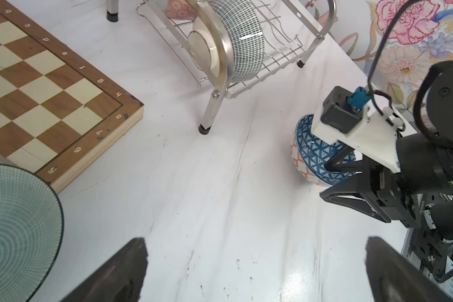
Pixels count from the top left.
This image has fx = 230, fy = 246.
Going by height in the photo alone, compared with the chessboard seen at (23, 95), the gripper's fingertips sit lower.
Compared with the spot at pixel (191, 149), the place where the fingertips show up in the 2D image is lower.
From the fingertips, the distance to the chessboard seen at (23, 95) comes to 11.1 inches.
